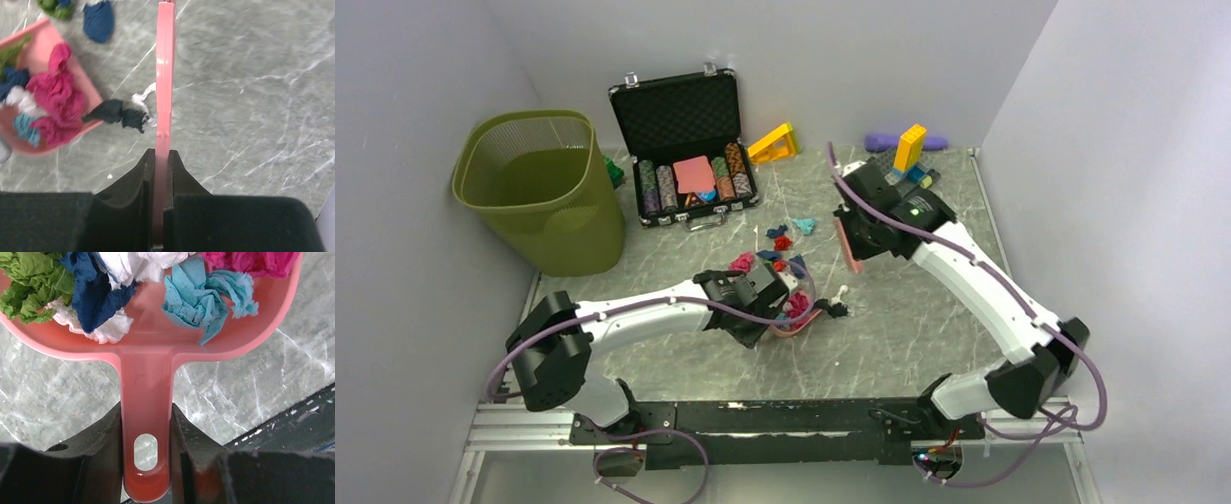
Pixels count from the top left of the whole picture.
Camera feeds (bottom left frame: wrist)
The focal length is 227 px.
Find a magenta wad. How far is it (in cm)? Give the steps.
Position in the image: (251, 262)
Endpoints: (207, 265), (292, 265)
Size in pixels = 292 - 207 = 85 px
Real size ≈ 3.6 cm
Distance = focal length × real size / size in pixels = 227 × 3.6 / 85 = 9.6 cm
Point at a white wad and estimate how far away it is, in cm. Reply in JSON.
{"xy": [110, 331], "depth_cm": 11.6}
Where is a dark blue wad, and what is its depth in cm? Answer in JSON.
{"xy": [89, 288], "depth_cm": 9.2}
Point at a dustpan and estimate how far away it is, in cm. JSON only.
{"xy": [147, 342], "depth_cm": 12.1}
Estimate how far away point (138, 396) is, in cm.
11.5
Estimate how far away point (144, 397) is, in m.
0.12
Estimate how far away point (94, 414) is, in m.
0.22
